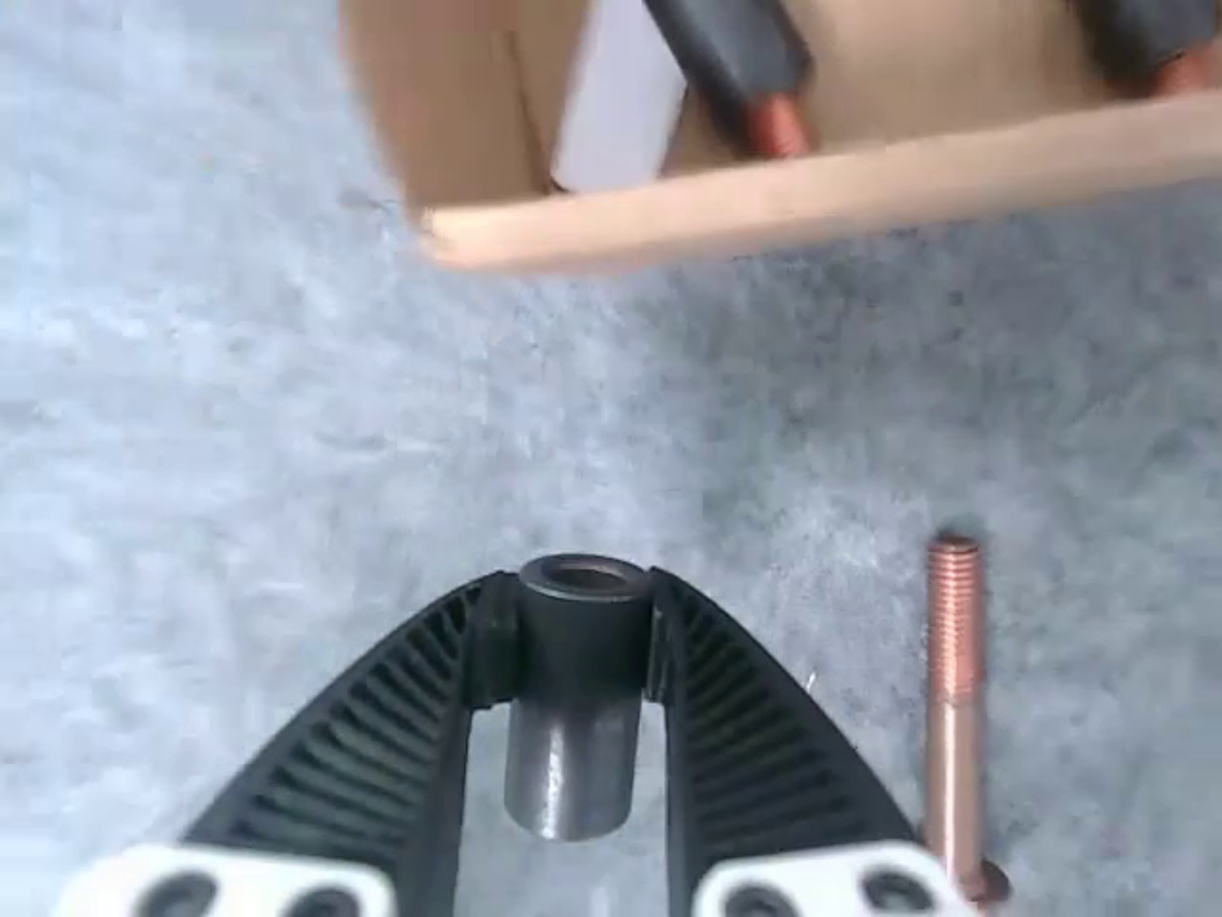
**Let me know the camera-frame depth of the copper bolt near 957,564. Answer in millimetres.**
153

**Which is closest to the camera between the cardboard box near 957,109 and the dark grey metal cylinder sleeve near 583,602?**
dark grey metal cylinder sleeve

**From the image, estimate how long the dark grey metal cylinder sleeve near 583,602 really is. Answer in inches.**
1.6

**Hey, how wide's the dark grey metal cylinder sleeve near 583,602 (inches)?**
0.7

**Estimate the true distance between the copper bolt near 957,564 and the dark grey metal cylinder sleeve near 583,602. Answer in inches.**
3.0

